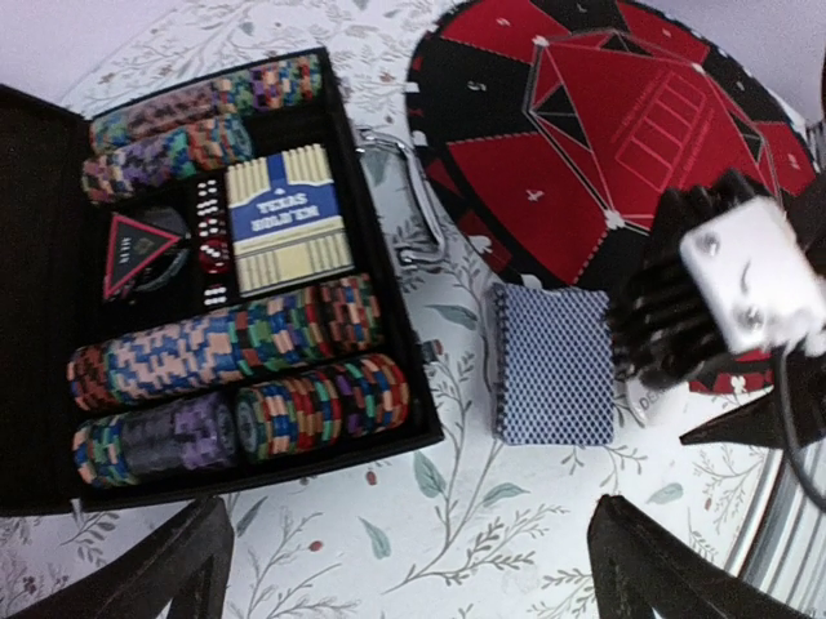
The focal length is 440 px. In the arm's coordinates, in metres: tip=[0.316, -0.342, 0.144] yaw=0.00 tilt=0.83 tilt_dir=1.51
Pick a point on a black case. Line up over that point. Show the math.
Black case: at (53, 312)
Where the gripper would land: (395, 495)
Gap right in the picture ≈ -0.211 m
Gap up in the picture ≈ 0.086 m
Picture right, in the arm's axes = (cos(yaw), sin(yaw)) = (cos(0.00), sin(0.00)) = (1.000, 0.000)
Picture up, in the arm's axes = (-sin(yaw), cos(yaw)) = (0.000, 1.000)
Move = gap right * picture right + gap up * picture up = -0.211 * (1.000, 0.000) + 0.086 * (0.000, 1.000) = (-0.211, 0.086) m
Target = tip + move = (0.316, -0.342) + (-0.211, 0.086) = (0.105, -0.256) m
Distance to move = sqrt((-0.211)^2 + 0.086^2) = 0.228 m
Lined up before the move (within 0.02 m)? 0.228 >= 0.02, so no
